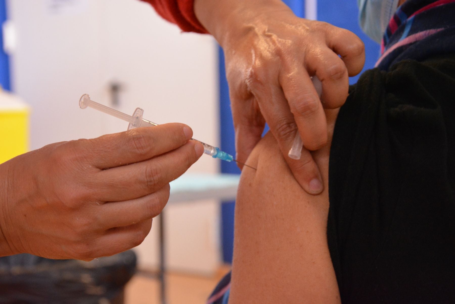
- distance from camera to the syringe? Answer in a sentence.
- From the lens, the syringe is about 45.3 cm away.
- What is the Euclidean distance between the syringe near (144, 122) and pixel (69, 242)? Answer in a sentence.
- The syringe near (144, 122) and pixel (69, 242) are 10.2 cm apart.
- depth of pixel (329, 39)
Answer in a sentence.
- From the look of it, pixel (329, 39) is 42.7 cm from the camera.
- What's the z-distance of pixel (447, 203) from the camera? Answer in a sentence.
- Pixel (447, 203) appears at a camera distance of 37.8 cm.
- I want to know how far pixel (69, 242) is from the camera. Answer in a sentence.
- In camera coordinates, pixel (69, 242) has a depth of 41.3 cm.
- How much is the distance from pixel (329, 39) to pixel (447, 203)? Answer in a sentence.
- The segment joining pixel (329, 39) and pixel (447, 203) has a length of 13.5 cm.
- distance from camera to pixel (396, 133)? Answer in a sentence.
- Measured from the camera, pixel (396, 133) is 40.7 cm away.
